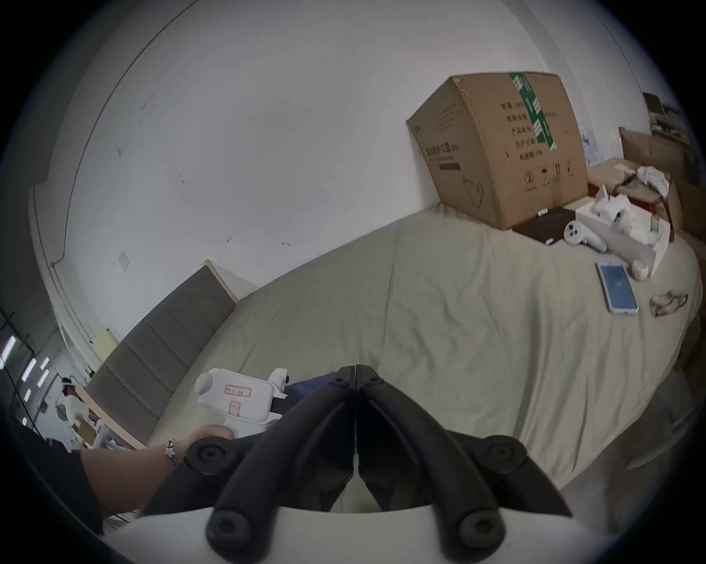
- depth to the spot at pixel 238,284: 135.5 centimeters
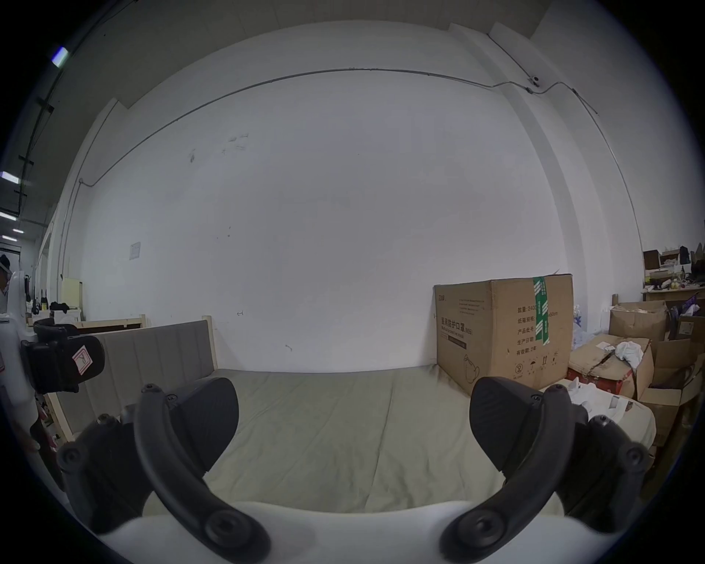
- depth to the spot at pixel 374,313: 124.5 centimeters
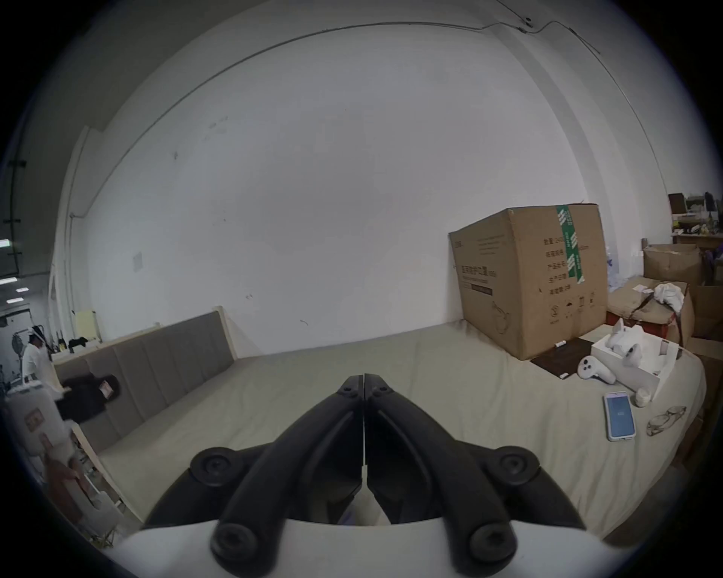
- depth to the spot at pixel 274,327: 126.5 centimeters
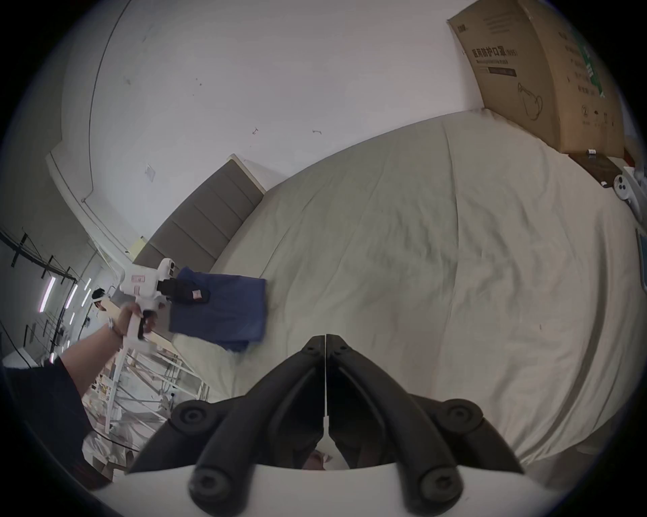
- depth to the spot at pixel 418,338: 21.7 centimeters
